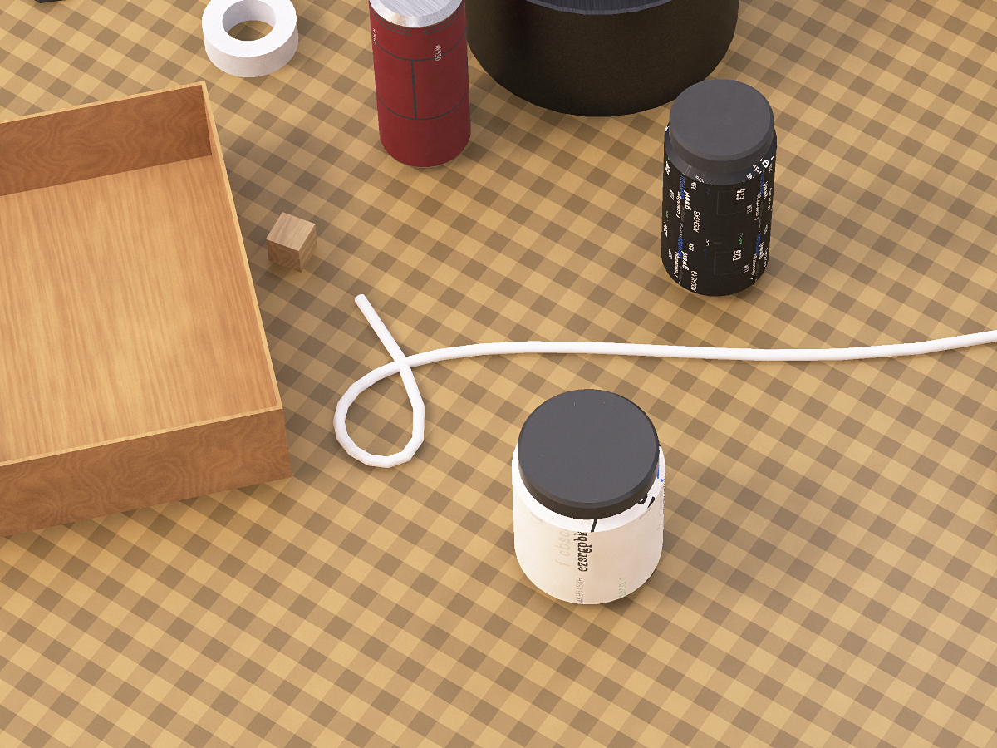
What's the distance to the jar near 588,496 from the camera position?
1.76 m
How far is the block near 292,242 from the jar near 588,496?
0.28 m
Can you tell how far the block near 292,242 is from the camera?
1.95 m
